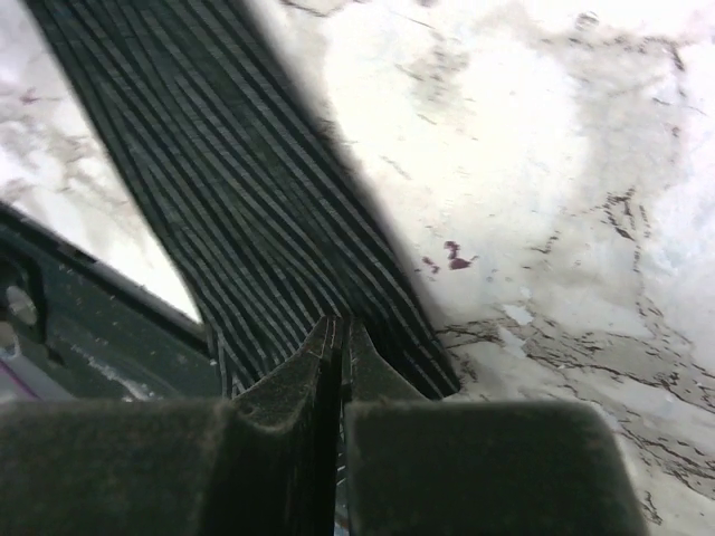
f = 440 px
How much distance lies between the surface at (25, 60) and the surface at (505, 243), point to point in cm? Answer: 23.0 centimetres
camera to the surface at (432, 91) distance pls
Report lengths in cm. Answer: 12.0 centimetres
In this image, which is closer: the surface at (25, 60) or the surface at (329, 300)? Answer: The surface at (329, 300)
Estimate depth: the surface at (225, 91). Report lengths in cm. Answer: 14.5 centimetres
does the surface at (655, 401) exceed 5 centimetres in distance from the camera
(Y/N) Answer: Y
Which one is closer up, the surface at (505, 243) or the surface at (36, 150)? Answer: The surface at (505, 243)
